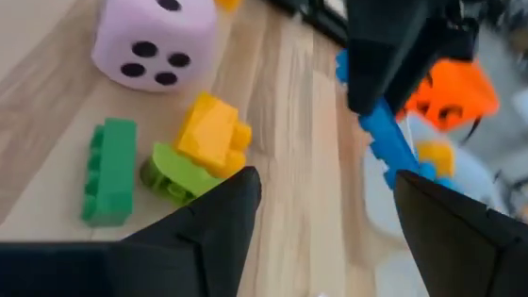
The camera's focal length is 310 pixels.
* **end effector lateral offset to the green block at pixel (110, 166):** Left 5.0 inches.
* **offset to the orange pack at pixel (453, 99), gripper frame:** Right 8.2 inches, down 2.3 inches and forward 12.8 inches.
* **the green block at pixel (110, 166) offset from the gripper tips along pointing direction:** 2.9 inches.
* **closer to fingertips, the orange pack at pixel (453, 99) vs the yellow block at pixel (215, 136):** The yellow block.
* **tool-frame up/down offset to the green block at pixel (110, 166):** Down 1.3 inches.
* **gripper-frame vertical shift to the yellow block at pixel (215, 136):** Down 1.5 inches.
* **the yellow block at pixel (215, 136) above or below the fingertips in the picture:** Above.
